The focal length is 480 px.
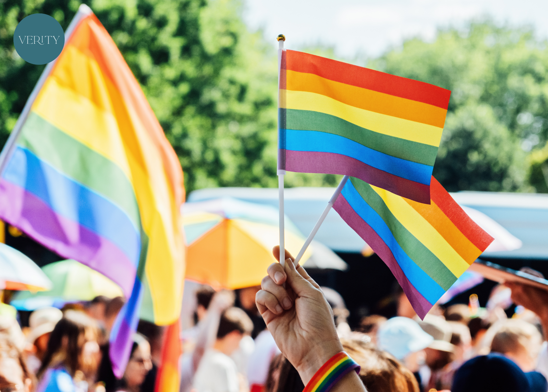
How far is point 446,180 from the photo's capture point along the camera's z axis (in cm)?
2367

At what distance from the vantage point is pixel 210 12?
1541 centimetres

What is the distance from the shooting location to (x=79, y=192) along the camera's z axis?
117 inches

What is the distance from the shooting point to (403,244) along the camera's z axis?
191 centimetres

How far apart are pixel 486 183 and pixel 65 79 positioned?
932 inches

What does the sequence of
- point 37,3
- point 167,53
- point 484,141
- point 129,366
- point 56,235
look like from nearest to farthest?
point 56,235 → point 129,366 → point 37,3 → point 167,53 → point 484,141

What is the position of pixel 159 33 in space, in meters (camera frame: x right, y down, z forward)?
(-3.32, -4.73, 14.03)

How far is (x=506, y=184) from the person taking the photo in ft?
78.6

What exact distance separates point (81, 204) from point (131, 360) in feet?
5.35

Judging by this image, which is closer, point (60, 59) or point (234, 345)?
point (60, 59)

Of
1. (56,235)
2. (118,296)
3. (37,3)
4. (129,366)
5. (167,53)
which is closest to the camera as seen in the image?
(56,235)

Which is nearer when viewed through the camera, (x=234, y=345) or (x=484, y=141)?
(x=234, y=345)

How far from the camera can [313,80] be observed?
69.3 inches

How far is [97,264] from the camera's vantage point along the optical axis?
2.86 m

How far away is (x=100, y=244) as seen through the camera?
9.51ft

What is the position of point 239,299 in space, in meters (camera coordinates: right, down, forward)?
(-0.65, 1.95, 9.10)

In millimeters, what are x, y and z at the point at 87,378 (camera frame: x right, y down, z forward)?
(-1268, 1237, 3273)

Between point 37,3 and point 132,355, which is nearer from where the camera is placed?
point 132,355

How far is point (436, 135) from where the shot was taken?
175 centimetres

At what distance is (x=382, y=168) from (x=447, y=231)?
0.39 meters

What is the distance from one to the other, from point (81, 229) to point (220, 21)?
590 inches

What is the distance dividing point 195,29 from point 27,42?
36.8 ft

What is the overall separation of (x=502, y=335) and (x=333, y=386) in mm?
2682
